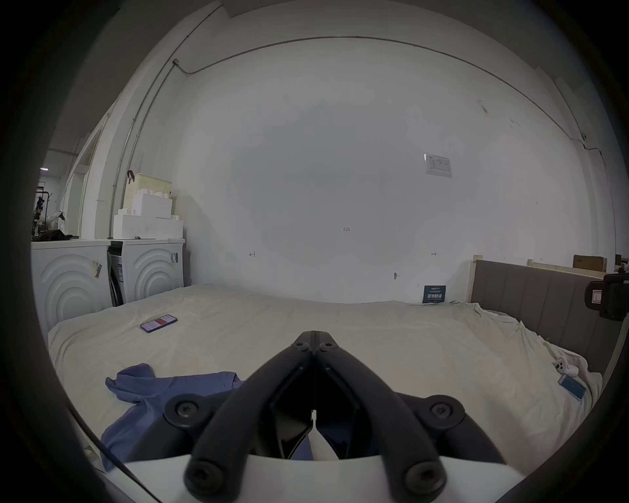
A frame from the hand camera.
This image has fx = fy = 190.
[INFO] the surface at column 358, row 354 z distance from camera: 54.1 cm
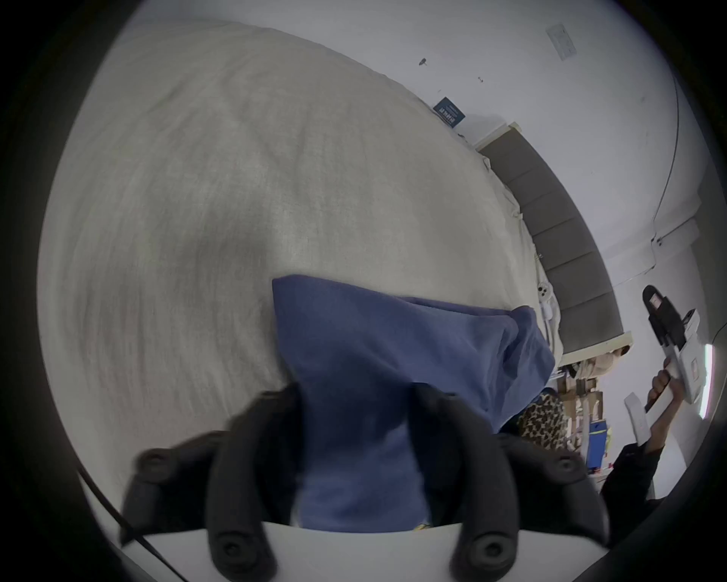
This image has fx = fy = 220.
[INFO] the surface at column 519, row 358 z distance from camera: 22.3 cm
